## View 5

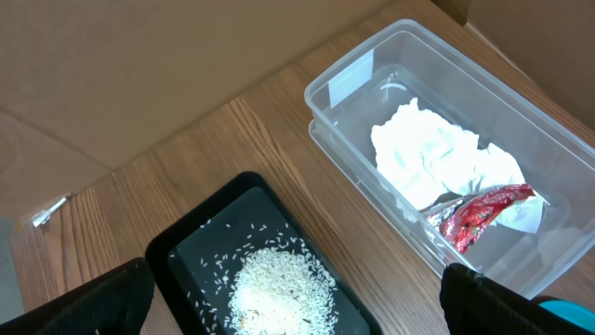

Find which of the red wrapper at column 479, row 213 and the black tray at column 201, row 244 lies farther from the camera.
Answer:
the black tray
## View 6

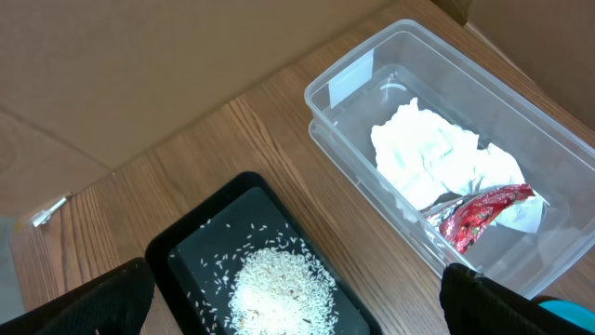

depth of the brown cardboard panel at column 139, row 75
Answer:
15.0 in
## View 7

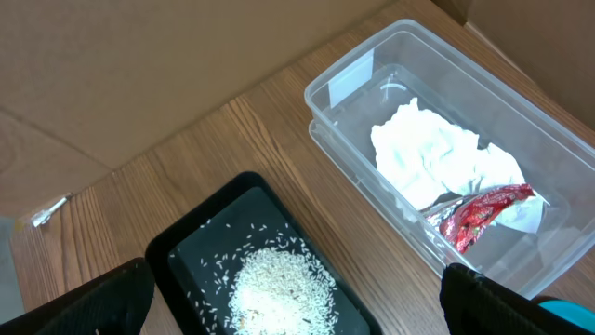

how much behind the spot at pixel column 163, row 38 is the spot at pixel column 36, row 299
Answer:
2.6 in
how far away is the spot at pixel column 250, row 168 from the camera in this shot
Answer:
18.0 in
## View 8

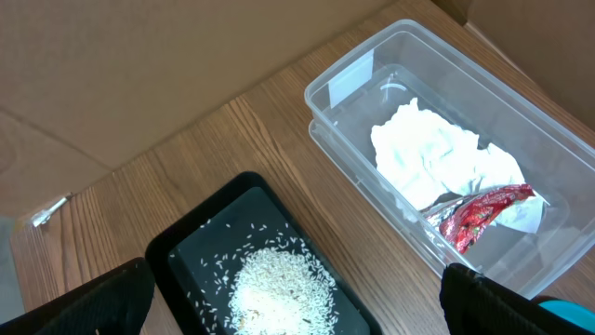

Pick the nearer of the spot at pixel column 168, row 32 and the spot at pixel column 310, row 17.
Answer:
the spot at pixel column 168, row 32
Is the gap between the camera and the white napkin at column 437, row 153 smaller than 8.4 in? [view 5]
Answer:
nope
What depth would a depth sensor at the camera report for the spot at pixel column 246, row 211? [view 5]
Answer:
17.0 in
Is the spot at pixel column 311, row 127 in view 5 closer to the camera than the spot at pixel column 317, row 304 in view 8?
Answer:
nope
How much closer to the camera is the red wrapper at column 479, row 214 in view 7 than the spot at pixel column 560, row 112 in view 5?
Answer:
3.1 in
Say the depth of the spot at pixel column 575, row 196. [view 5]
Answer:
14.2 in
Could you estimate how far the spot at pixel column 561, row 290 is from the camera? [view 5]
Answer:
14.1 in
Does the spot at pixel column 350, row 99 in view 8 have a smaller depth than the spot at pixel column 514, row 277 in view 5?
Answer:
nope
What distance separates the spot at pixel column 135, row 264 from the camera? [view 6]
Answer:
3.4 in
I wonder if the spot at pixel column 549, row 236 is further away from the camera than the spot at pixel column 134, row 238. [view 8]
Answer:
nope
